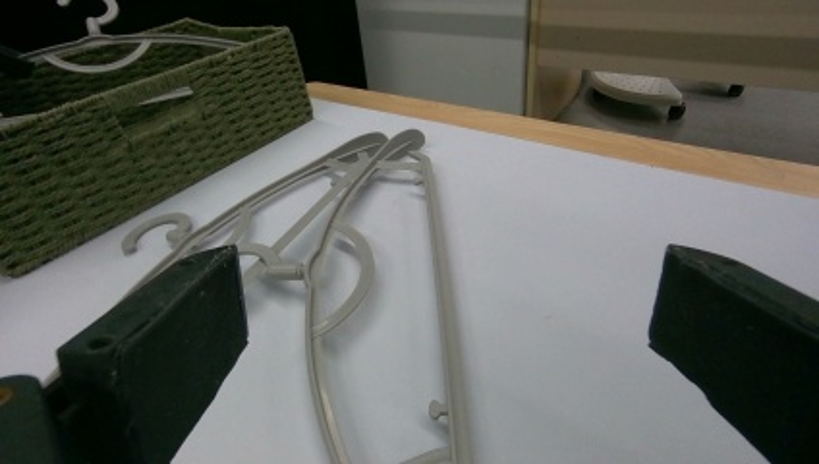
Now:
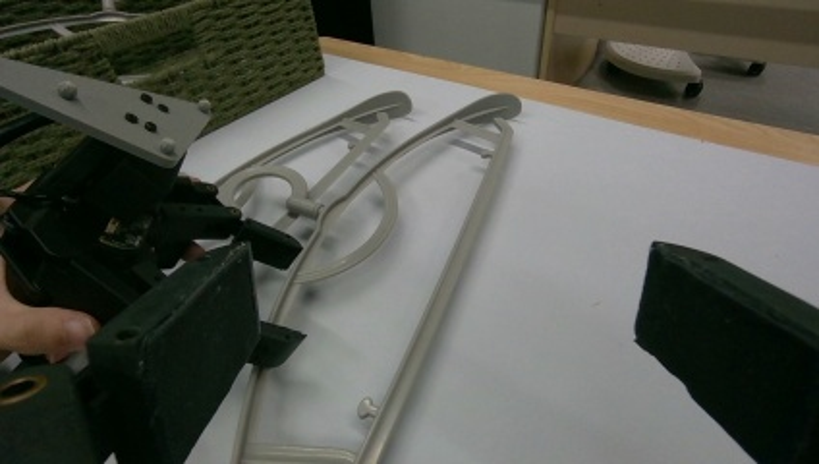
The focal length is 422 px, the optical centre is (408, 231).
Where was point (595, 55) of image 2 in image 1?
[581, 83]
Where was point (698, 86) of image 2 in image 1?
[680, 108]
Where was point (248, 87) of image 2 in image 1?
[242, 134]
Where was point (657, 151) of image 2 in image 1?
[611, 177]
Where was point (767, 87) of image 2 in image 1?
[748, 107]
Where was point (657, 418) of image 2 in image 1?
[596, 415]
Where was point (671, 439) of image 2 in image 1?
[607, 433]
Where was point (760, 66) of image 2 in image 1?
[739, 88]
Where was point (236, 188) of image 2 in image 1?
[230, 226]
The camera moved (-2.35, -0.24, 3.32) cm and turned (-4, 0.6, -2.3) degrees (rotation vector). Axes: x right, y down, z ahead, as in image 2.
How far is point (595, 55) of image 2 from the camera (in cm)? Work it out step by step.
In image 1: (581, 83)
Lens distortion: small
With the camera's turn undone = (581, 83) rotated by (4, -0.6, 2.3) degrees = (587, 57)
Shift in x = 587 - 595 = -8 px, too small to triangulate
Depth ≈ 185.0 cm
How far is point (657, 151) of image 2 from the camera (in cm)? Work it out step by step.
In image 1: (611, 177)
Lens distortion: small
With the camera's turn undone = (611, 177) rotated by (4, -0.6, 2.3) degrees = (610, 155)
Shift in x = 610 - 657 = -47 px
Pixels from centre = 610 - 408 = 202 px
Depth = (focal length * move right - pixels from centre * move ahead) / shift = (422 * (-2.35) - 202 * 3.32) / (-47) = (-991.7 - 670.64) / (-47) = -1662.34 / (-47) = 35.4 cm
